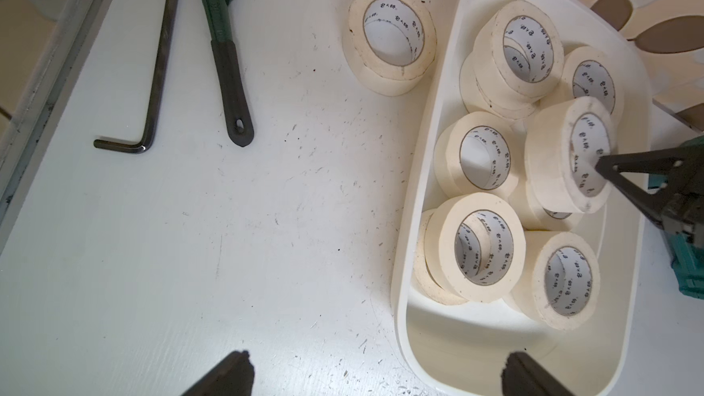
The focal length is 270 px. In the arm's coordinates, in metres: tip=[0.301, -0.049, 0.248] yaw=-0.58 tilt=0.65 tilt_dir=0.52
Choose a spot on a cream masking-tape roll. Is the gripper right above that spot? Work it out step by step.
Cream masking-tape roll: pixel (389, 35)
Going straight down, the gripper lands at: (314, 278)
Offset right in the image: about 0.094 m
Offset up in the image: about 0.300 m
Image right, in the arm's axes = (cos(yaw), sin(yaw)) = (cos(-0.58), sin(-0.58)) = (0.836, -0.548)
Image up, in the arm's axes = (-sin(yaw), cos(yaw)) = (0.548, 0.836)
Move = offset right * image right + offset up * image up = 0.094 * (0.836, -0.548) + 0.300 * (0.548, 0.836) = (0.243, 0.199) m
Goal = tip + move = (0.301, -0.049) + (0.243, 0.199) = (0.544, 0.150) m
Length of the move = sqrt(0.243^2 + 0.199^2) = 0.314 m
Lined up (within 0.02 m)? 0.314 >= 0.02, so no
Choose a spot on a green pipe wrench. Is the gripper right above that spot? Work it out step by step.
Green pipe wrench: pixel (224, 50)
Going straight down, the gripper lands at: (314, 278)
Offset right in the image: about -0.101 m
Offset up in the image: about 0.234 m
Image right, in the arm's axes = (cos(yaw), sin(yaw)) = (cos(-0.58), sin(-0.58)) = (0.836, -0.548)
Image up, in the arm's axes = (-sin(yaw), cos(yaw)) = (0.548, 0.836)
Move = offset right * image right + offset up * image up = -0.101 * (0.836, -0.548) + 0.234 * (0.548, 0.836) = (0.044, 0.251) m
Goal = tip + move = (0.301, -0.049) + (0.044, 0.251) = (0.345, 0.202) m
Length of the move = sqrt(0.044^2 + 0.251^2) = 0.255 m
Lined up (within 0.02 m)? 0.255 >= 0.02, so no
